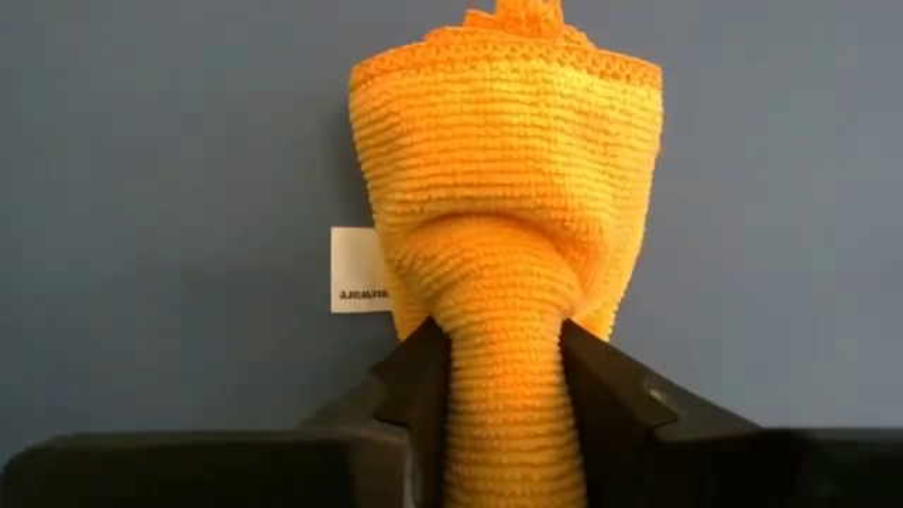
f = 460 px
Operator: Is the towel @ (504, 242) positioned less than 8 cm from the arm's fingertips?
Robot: Yes.
